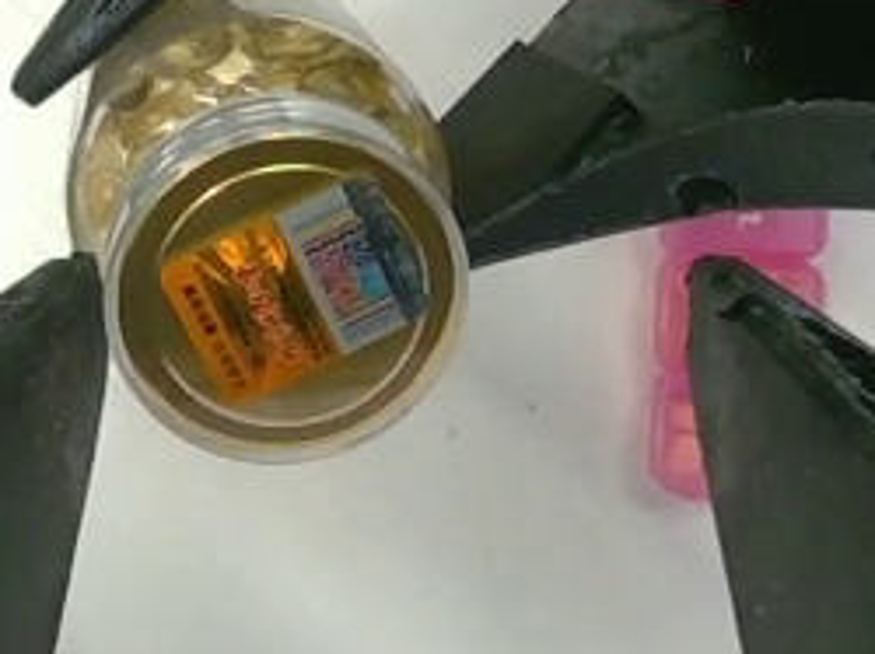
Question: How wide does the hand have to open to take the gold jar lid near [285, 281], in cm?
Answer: 3.8 cm

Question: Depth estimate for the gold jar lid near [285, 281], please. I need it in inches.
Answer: 5.7 in

